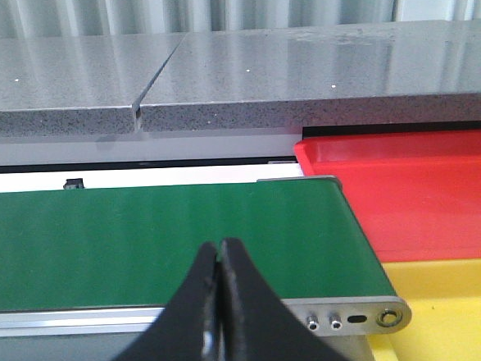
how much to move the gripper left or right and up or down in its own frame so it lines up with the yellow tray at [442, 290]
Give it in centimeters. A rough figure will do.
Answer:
right: 18 cm, down: 14 cm
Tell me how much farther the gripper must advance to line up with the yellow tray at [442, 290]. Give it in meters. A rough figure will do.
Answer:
0.18 m
